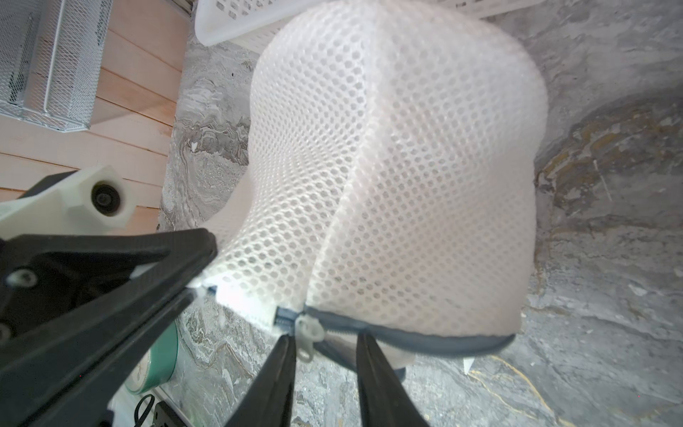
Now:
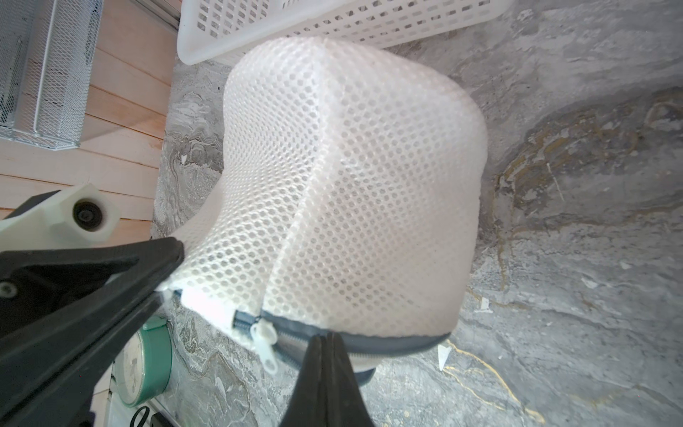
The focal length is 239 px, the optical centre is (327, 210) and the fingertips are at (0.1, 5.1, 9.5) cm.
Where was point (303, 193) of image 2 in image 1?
[348, 175]
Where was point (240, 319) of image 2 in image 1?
[282, 316]
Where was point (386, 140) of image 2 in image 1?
[441, 111]
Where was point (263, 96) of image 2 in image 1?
[300, 72]
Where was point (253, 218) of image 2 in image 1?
[292, 205]
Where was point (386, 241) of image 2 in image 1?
[438, 229]
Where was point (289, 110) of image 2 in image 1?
[329, 85]
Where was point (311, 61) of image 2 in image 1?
[361, 21]
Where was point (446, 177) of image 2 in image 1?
[503, 155]
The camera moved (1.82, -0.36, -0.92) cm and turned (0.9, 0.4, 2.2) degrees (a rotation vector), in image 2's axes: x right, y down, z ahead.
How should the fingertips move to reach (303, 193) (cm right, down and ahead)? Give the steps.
Match in image 1: (348, 175)
Lens distortion: small
Corrected for the turn = (348, 175) rotated by (-0.9, -0.4, -2.2) degrees = (345, 178)
Disparity in x = 345 - 303 = 42 px
Pixels from centre = 345 - 327 = 18 px
Depth = (focal length × move right - pixels from centre × move ahead) / disparity = (239 × 1.82 - 18 × (-0.92)) / 42 = (434.98 - (-16.56)) / 42 = 451.54 / 42 = 10.8 cm
Right of the camera = (x - centre x) × depth / focal length = (303 - 327) × 10.8 / 239 = -1.1 cm
Down from the camera = (y - centre y) × depth / focal length = (193 - 210) × 10.8 / 239 = -0.8 cm
From the fingertips = (right, down, depth) - fingertips = (-1.1, -0.8, 10.8) - (0.1, 5.1, 9.5) = (-1.2, -5.9, 1.3) cm
Would the fingertips close on that exact spot? no
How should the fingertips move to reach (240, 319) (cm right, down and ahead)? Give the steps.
Match in image 1: (282, 316)
Lens distortion: small
Corrected for the turn = (282, 316) rotated by (-0.9, -0.4, -2.2) degrees = (284, 322)
Disparity in x = 284 - 240 = 44 px
Pixels from centre = 284 - 327 = -43 px
Depth = (focal length × move right - pixels from centre × move ahead) / disparity = (239 × 1.82 - (-43) × (-0.92)) / 44 = (434.98 - 39.56) / 44 = 395.42 / 44 = 9.0 cm
Right of the camera ≈ -3.3 cm
Down from the camera ≈ 3.8 cm
From the fingertips = (right, down, depth) - fingertips = (-3.3, 3.8, 9.0) - (0.1, 5.1, 9.5) = (-3.4, -1.3, -0.5) cm
Would the fingertips close on that exact spot? maybe
